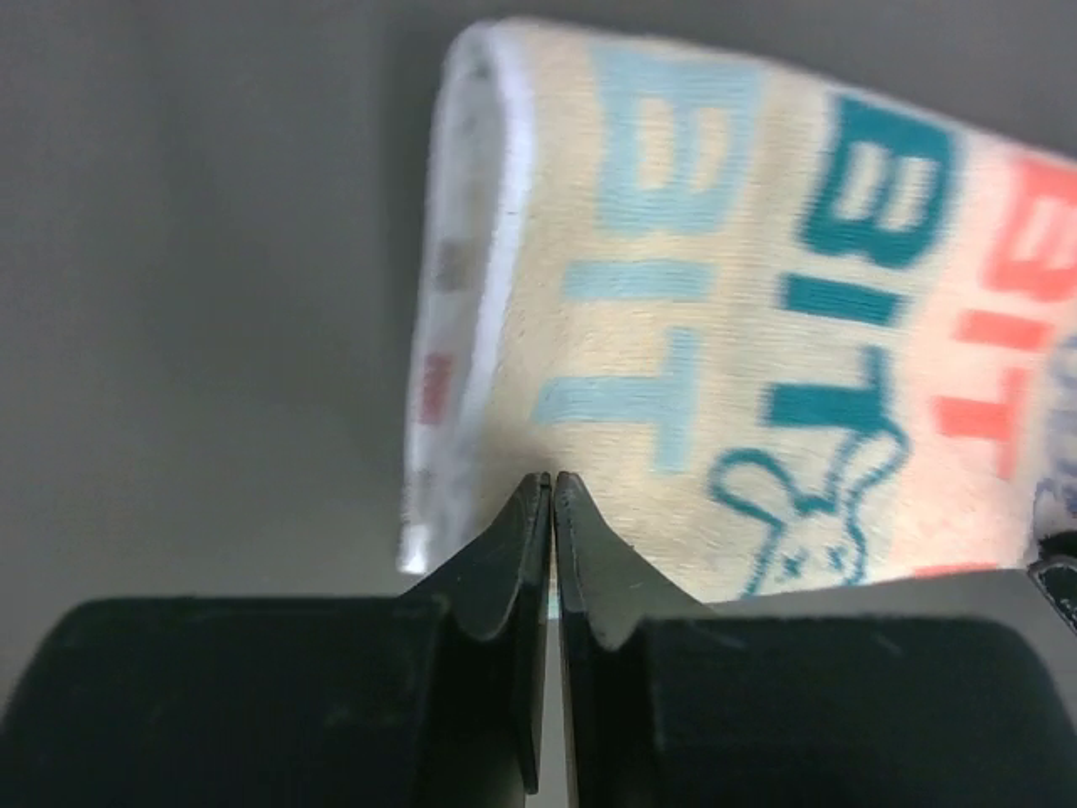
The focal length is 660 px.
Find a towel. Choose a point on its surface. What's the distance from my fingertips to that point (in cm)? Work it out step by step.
Where the fingertips would meet: pixel (551, 489), depth ≈ 14.9 cm
Towel: pixel (753, 293), depth ≈ 15.7 cm
Ahead = object depth − fingertip depth = 15.7 − 14.9 = 0.8 cm
Right of the fingertips ≈ 4.8 cm
Down from the fingertips ≈ -4.6 cm
Distance = √(ahead² + right² + down²) = √(0.8² + 4.8² + (-4.6)²) = 6.7 cm
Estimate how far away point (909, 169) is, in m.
0.160
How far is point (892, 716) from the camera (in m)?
0.030
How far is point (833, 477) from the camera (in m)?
0.179
